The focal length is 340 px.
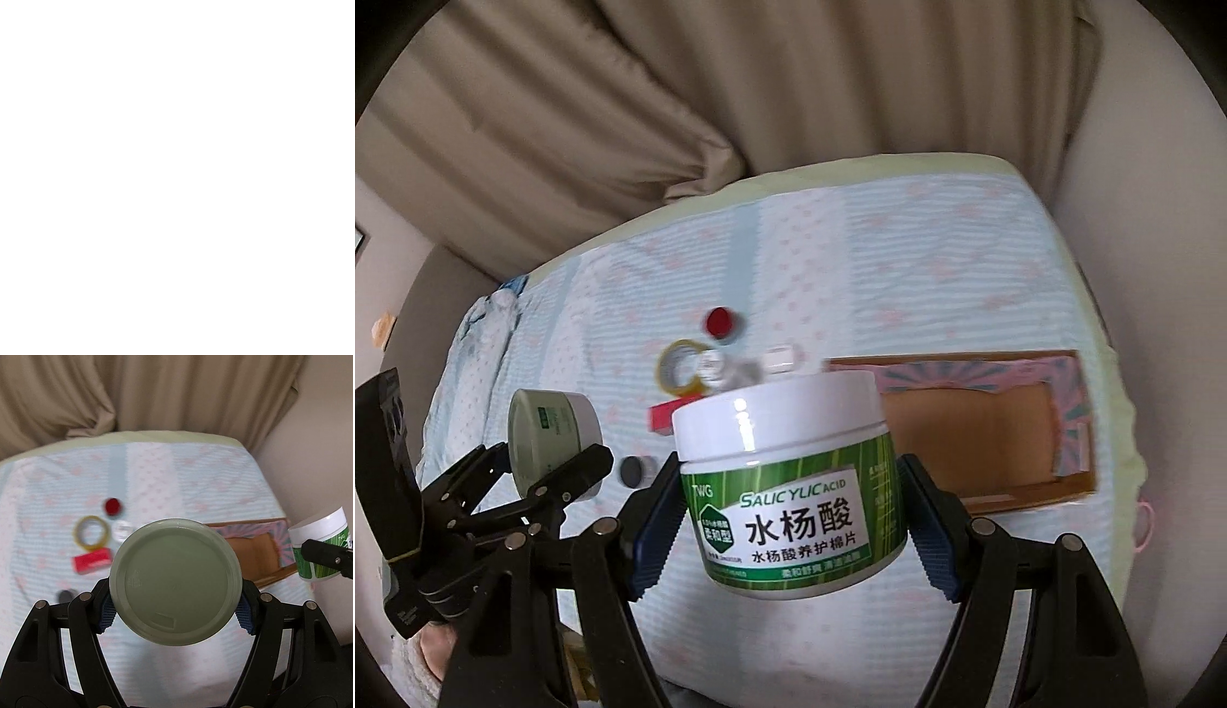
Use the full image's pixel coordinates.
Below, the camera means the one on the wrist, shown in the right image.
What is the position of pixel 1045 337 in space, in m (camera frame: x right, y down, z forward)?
(0.372, -0.046, 0.383)

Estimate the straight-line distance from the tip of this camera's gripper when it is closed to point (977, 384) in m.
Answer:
0.338

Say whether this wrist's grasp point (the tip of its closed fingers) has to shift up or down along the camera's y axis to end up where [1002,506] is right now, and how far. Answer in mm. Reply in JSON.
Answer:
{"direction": "down", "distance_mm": 99}

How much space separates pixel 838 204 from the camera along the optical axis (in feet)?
1.907

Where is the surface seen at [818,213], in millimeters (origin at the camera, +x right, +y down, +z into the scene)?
(53, -297, 587)

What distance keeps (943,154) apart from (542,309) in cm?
114.2

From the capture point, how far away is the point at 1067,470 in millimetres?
283

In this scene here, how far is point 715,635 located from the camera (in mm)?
365

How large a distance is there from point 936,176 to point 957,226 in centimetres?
14.7

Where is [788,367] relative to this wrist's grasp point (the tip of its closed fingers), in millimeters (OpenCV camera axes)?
(-5, -38, 364)

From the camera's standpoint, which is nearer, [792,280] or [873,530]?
[873,530]

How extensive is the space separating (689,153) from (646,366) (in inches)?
20.18

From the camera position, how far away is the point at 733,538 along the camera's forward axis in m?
0.081

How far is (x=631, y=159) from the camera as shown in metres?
0.634

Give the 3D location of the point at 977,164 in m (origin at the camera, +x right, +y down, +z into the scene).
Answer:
(0.408, -0.446, 0.540)

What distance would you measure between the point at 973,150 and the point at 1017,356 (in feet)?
2.191

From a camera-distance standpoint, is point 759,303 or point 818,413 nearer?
point 818,413

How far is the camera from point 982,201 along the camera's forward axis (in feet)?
1.614

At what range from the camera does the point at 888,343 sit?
46.0 cm

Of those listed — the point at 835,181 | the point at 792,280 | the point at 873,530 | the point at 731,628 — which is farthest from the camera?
the point at 835,181

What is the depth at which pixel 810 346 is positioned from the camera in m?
0.497

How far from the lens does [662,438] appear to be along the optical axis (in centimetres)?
51.2

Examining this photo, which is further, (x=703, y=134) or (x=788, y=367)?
(x=703, y=134)

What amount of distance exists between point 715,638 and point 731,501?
46.8cm

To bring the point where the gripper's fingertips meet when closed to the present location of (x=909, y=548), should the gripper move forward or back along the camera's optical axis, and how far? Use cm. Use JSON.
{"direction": "forward", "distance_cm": 22.3}

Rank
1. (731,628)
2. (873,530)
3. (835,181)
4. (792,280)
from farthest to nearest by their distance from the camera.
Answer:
(835,181), (792,280), (731,628), (873,530)

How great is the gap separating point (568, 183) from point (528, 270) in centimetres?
46.8
